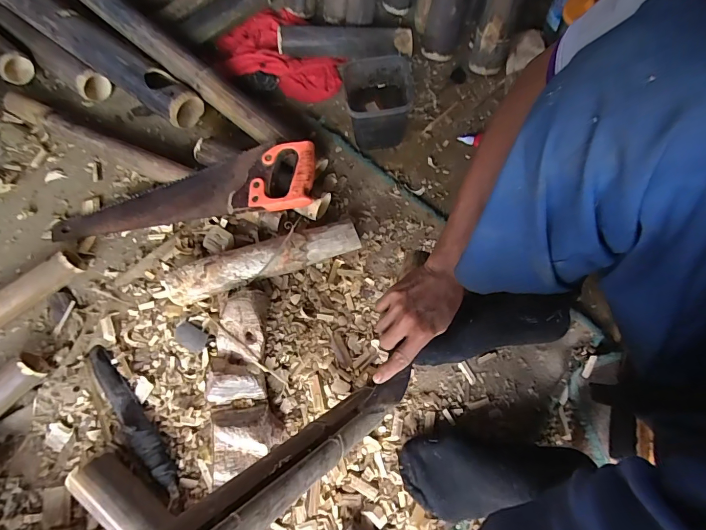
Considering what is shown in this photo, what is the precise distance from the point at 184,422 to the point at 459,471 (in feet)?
1.33

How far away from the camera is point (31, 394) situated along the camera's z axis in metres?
0.61

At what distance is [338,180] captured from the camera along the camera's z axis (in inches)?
28.52

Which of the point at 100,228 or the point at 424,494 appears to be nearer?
the point at 424,494

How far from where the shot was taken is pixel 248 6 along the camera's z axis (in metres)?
0.82

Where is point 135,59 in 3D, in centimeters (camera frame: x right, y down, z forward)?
(-40.2, -38.0, 72.3)

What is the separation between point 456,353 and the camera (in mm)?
565

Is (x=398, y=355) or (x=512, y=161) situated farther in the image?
(x=398, y=355)

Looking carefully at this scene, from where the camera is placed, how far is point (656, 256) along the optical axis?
0.26m

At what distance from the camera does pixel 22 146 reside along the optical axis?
789 mm

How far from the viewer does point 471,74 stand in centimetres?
78.3

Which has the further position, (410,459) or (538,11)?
(538,11)

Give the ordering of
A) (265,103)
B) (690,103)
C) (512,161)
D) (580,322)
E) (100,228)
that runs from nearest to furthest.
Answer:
(690,103) → (512,161) → (580,322) → (100,228) → (265,103)

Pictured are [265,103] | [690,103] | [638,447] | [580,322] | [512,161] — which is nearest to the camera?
[690,103]

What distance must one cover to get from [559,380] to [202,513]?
19.85 inches

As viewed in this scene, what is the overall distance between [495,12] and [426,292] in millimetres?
534

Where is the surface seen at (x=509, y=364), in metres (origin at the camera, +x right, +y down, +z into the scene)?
(0.240, 0.153, 0.596)

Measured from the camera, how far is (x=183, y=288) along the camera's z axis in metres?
0.61

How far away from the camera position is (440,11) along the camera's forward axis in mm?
713

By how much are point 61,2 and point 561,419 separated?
3.861ft

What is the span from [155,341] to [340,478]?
1.193 ft

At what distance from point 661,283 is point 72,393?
2.501ft

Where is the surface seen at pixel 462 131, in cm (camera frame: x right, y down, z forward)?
(21.1, -25.7, 75.0)
